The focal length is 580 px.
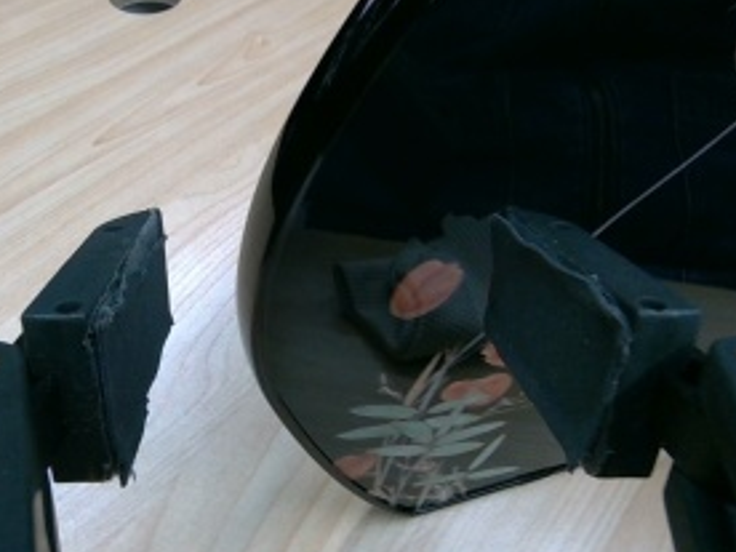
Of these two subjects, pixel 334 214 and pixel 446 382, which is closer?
pixel 334 214

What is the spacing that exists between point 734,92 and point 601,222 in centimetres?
3.5

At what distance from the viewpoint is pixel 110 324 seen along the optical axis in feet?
0.23

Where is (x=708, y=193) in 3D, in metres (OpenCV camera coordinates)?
(0.074, -0.018, 0.138)

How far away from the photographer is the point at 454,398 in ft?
0.51

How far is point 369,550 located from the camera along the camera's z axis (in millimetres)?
194

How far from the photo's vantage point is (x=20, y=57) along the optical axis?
0.32m

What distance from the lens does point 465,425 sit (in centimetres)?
17.0

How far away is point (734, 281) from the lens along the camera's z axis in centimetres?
16.1

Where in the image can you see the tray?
(553, 108)

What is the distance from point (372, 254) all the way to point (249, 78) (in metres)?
0.26

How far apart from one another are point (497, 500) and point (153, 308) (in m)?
0.16

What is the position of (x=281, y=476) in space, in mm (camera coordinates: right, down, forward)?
(-31, 71, 203)

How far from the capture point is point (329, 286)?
4.26 inches

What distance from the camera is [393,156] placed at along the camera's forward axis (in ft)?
0.29

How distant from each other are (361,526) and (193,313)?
0.11 m

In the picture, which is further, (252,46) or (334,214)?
(252,46)

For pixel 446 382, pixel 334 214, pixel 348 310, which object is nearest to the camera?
pixel 334 214
